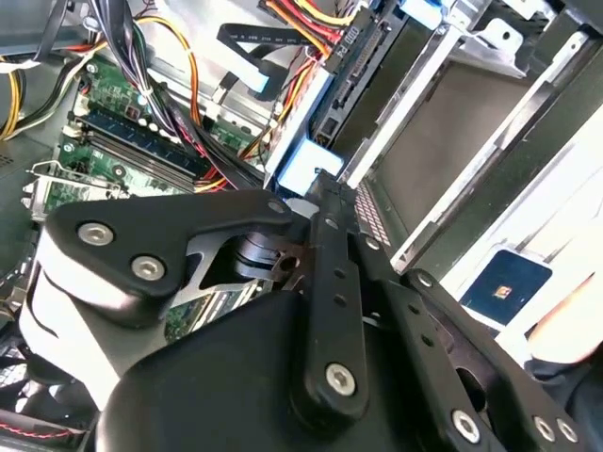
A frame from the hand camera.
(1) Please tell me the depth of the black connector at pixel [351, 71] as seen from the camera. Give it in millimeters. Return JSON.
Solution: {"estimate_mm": 164}
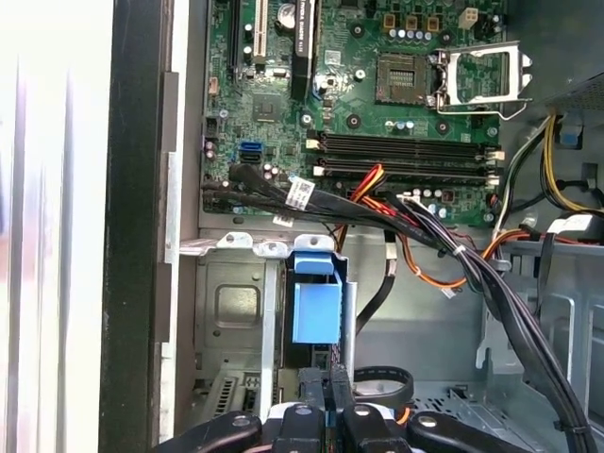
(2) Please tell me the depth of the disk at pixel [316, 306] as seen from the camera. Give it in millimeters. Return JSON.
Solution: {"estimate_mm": 164}
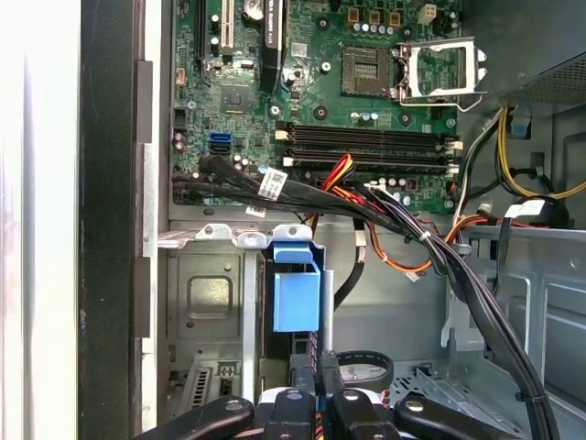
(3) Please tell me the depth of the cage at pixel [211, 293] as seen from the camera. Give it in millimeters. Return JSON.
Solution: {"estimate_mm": 307}
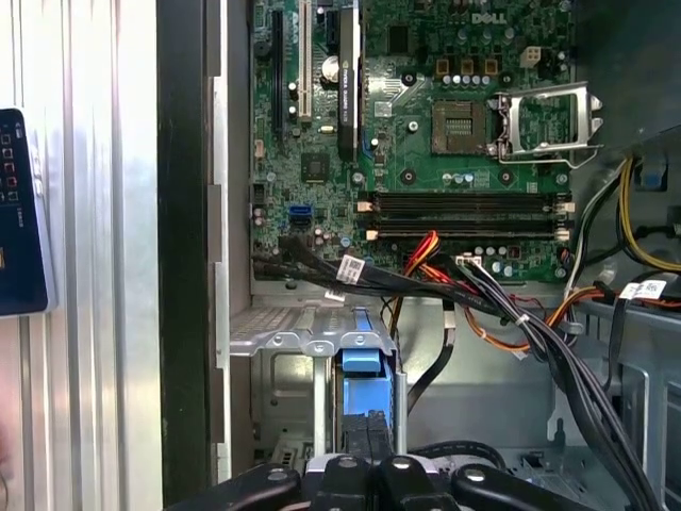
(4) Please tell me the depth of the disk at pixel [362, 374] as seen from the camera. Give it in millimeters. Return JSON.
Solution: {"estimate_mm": 190}
